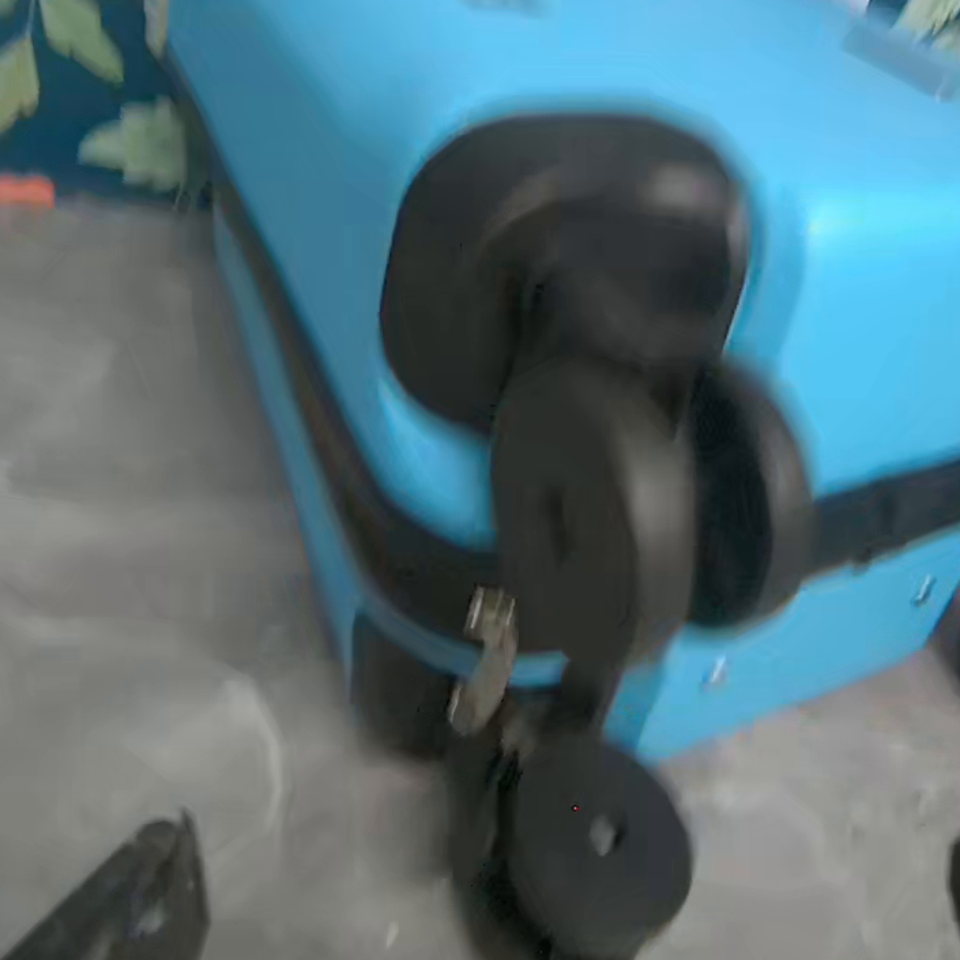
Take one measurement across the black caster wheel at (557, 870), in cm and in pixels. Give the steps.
True size ~ 6.9 cm
Edges: (459, 898), (686, 834)
Size in pixels = sqrt((686 - 459)**2 + (898 - 834)**2) = 236 px
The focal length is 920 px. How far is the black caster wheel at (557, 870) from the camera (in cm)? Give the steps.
Depth = focal length * true size / size in pixels = 920 * 6.9 / 236 = 26.9 cm
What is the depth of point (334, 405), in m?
0.262
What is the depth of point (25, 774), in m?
0.272
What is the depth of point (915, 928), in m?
0.317
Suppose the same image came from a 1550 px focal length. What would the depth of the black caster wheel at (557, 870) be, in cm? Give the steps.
Depth = focal length * true size / size in pixels = 1550 * 6.9 / 236 = 45.3 cm
